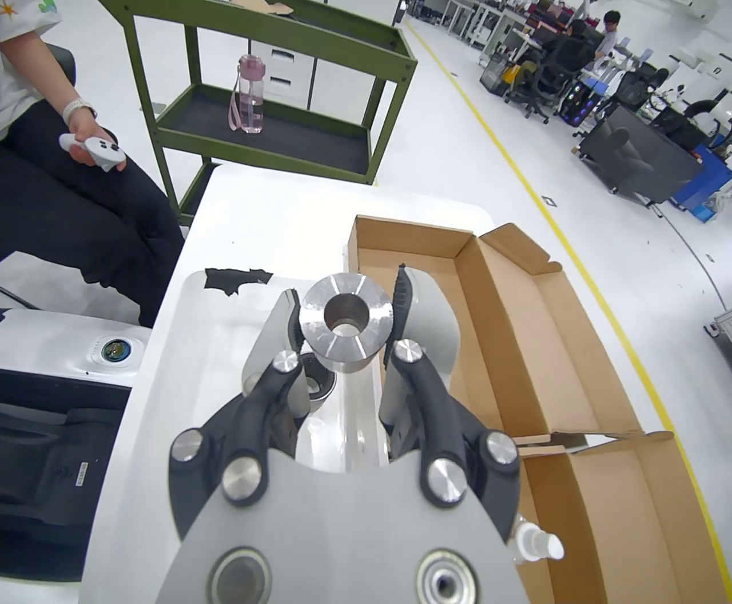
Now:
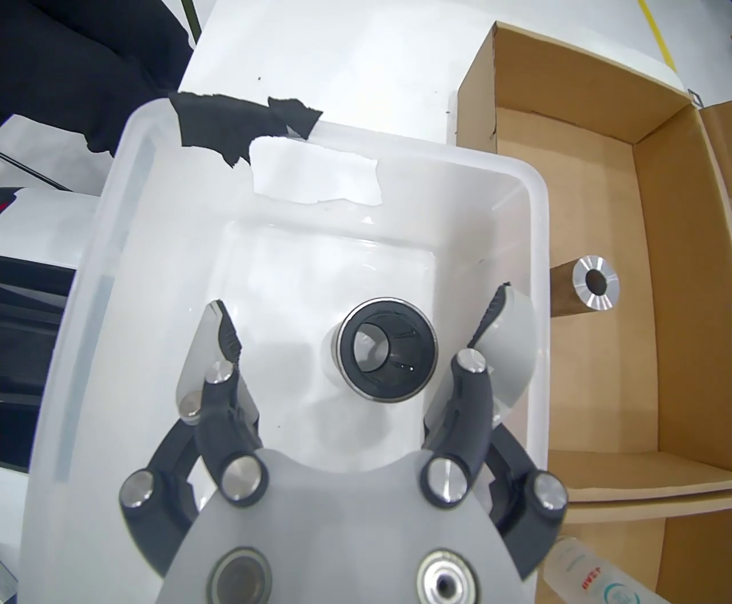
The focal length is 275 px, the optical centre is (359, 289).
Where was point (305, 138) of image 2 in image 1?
[265, 283]
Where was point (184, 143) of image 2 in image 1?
[205, 287]
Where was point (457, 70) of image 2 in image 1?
[347, 231]
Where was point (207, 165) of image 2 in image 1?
[212, 297]
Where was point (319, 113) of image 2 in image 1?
[271, 274]
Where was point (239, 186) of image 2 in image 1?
[226, 305]
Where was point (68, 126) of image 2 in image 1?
[68, 263]
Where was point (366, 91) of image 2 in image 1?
[296, 246]
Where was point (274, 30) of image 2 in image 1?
[240, 215]
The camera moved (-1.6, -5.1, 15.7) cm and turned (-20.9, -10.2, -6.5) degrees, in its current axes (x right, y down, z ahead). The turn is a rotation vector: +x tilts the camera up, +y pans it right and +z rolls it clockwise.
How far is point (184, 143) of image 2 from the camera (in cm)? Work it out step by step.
Match in image 1: (205, 287)
Lens distortion: small
Corrected for the turn = (205, 287) rotated by (20.9, 10.2, 6.5) degrees = (262, 171)
Disparity in x = 262 - 184 = 78 px
Pixels from centre = 262 - 359 = -97 px
Depth = (focal length * move right - pixels from centre * move ahead) / disparity = (275 * (-1.6) - (-97) * 15.7) / 78 = (-440 - (-1522.9)) / 78 = 1082.9 / 78 = 13.9 cm
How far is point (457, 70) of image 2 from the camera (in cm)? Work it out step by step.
Match in image 1: (347, 231)
Lens distortion: too large to triangulate
Depth by eye ~ 26.4 cm
